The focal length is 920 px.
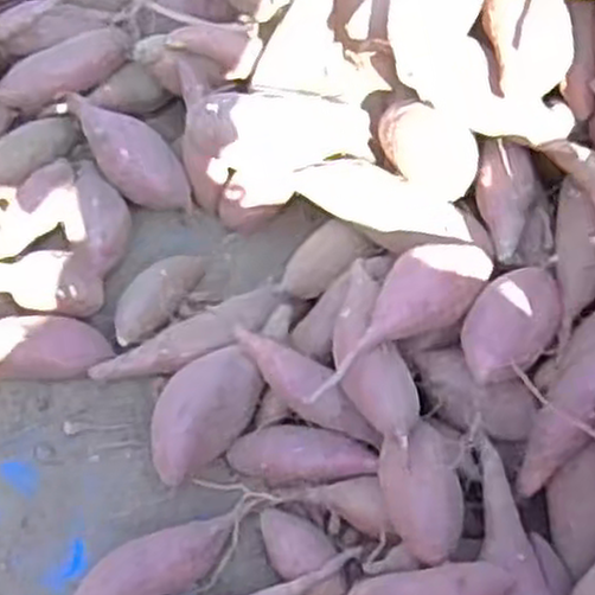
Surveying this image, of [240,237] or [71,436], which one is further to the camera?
[240,237]

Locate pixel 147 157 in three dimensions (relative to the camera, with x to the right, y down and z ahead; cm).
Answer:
(-12.2, -11.4, 74.9)

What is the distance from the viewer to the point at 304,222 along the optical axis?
807mm

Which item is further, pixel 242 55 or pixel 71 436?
pixel 242 55

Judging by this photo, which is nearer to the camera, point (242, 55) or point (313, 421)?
point (313, 421)

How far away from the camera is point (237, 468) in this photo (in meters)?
0.632

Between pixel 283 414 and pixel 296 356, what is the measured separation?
0.048 metres

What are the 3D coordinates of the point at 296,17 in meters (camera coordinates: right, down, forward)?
(0.000, -0.233, 0.759)

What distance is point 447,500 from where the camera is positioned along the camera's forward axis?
1.830 ft

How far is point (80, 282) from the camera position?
676 mm

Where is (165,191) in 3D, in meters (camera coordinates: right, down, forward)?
(-0.108, -0.087, 0.752)

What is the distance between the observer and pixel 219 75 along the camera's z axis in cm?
82.5

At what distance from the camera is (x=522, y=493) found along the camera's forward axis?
593 millimetres

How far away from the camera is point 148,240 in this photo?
0.763 meters

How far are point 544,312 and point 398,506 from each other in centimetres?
15.3

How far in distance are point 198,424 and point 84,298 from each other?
0.454 feet

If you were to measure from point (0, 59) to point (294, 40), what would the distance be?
264 millimetres

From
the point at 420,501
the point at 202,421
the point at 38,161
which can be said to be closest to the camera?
the point at 420,501

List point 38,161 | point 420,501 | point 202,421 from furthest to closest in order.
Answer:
point 38,161, point 202,421, point 420,501

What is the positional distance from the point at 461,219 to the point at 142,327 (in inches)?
9.48

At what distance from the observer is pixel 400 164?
0.645m

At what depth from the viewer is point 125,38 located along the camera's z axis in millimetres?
802
